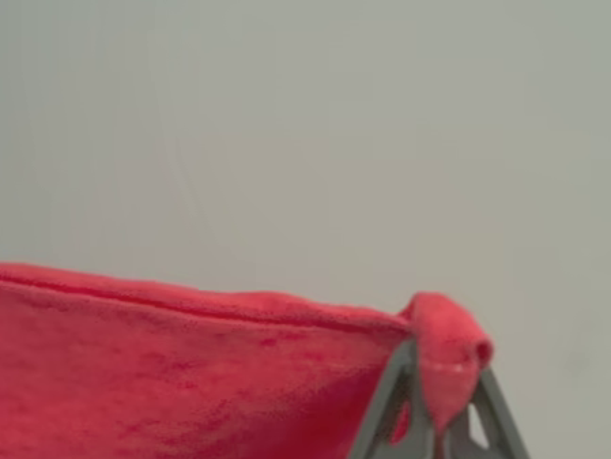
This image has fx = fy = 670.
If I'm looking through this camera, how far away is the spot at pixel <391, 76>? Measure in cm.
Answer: 29.6 cm
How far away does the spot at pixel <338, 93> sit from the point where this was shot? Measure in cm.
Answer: 30.5 cm
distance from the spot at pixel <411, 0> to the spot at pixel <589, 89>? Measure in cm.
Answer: 8.7 cm
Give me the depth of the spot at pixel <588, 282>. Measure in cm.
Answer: 28.3 cm
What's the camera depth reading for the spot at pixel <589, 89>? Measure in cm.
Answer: 27.2 cm
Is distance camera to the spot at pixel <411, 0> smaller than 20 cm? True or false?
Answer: False
